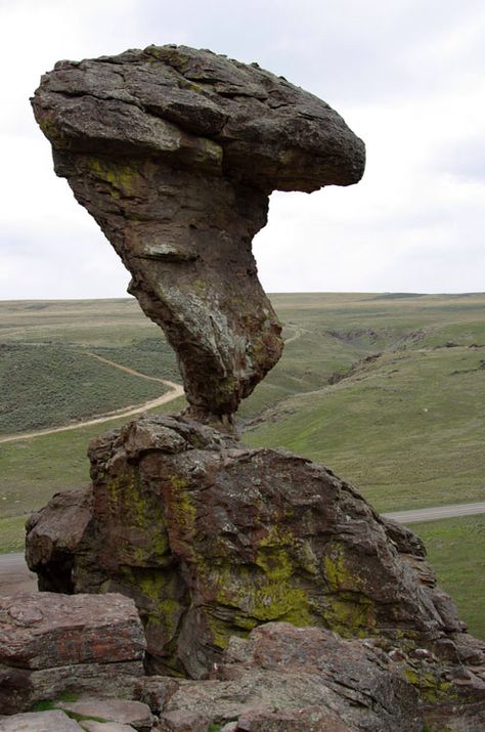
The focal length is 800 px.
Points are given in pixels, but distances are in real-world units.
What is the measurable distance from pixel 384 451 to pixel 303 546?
4647 centimetres

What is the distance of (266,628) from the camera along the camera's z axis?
18.3 metres

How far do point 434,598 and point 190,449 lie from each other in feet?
27.7

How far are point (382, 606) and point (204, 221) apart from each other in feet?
44.6

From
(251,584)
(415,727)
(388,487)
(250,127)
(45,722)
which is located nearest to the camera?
(45,722)

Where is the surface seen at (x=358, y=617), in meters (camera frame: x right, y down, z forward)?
(3.17, 6.87, 21.89)

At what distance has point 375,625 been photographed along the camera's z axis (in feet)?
71.4

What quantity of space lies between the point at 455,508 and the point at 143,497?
2853 cm

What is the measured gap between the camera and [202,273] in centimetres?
2661

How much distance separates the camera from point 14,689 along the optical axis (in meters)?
15.0

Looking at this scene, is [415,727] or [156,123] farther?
[156,123]

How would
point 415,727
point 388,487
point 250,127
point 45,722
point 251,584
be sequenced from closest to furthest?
point 45,722
point 415,727
point 251,584
point 250,127
point 388,487

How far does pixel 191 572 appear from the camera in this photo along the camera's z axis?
2250 cm

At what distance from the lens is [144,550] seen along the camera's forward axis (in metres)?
23.8

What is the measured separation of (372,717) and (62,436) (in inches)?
2354

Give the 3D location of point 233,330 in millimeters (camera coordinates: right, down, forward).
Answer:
(-294, -1210, 27078)

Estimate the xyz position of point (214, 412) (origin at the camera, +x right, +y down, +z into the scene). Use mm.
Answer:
(-995, 1628, 28344)

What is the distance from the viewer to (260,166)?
89.4 ft

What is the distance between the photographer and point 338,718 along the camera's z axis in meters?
14.7

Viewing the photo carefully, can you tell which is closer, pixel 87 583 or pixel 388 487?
pixel 87 583

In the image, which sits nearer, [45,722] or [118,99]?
[45,722]

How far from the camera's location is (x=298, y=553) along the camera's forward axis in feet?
72.8

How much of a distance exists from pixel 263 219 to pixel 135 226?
584 centimetres
